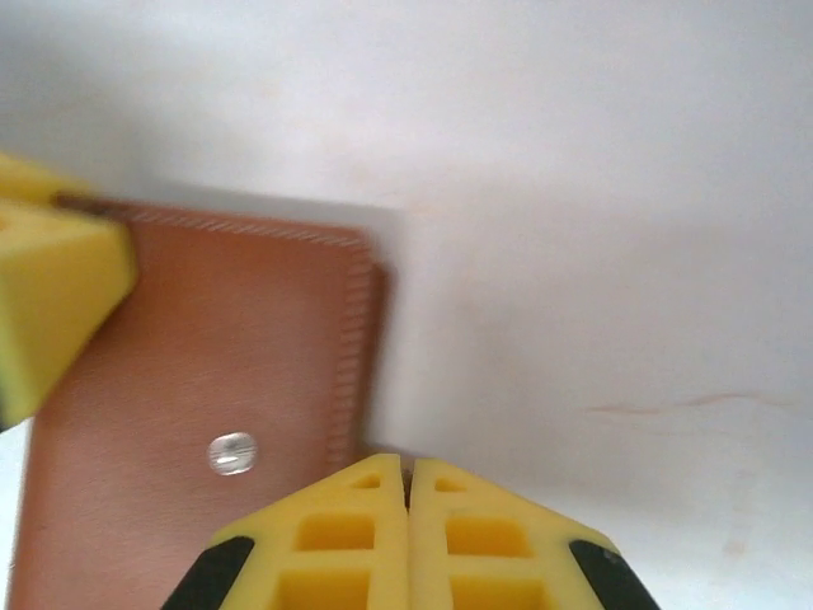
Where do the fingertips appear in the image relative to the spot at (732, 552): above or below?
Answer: above
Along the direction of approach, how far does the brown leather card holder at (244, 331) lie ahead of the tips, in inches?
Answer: roughly 1.0 inches
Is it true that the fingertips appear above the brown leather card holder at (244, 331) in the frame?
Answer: no
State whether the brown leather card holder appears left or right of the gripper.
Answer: left
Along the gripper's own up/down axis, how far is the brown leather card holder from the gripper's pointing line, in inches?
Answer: up 0.7 inches
